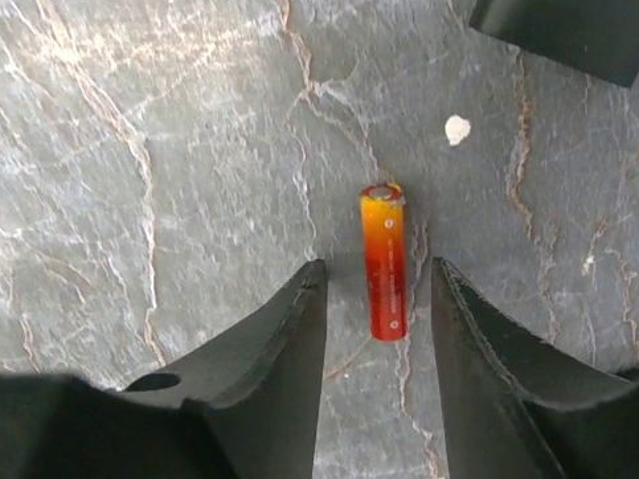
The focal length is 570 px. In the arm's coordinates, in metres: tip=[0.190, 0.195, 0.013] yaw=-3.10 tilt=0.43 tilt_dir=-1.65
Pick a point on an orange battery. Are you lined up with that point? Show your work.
Orange battery: pixel (380, 197)
Going straight down, the gripper lands at: (378, 271)
Gap right in the picture ≈ 0.000 m
Gap up in the picture ≈ 0.022 m
Picture right, in the arm's axes = (cos(yaw), sin(yaw)) = (cos(-3.10), sin(-3.10)) = (-0.999, -0.042)
Picture up, in the arm's axes = (-sin(yaw), cos(yaw)) = (0.042, -0.999)
Move = gap right × picture right + gap up × picture up = 0.000 × (-0.999, -0.042) + 0.022 × (0.042, -0.999) = (0.001, -0.022) m
New position = tip + move = (0.190, 0.195) + (0.001, -0.022) = (0.191, 0.173) m
Distance to move = √(0.001² + (-0.022)²) = 0.022 m
Lined up (within 0.02 m)? 0.022 ≥ 0.02, so no
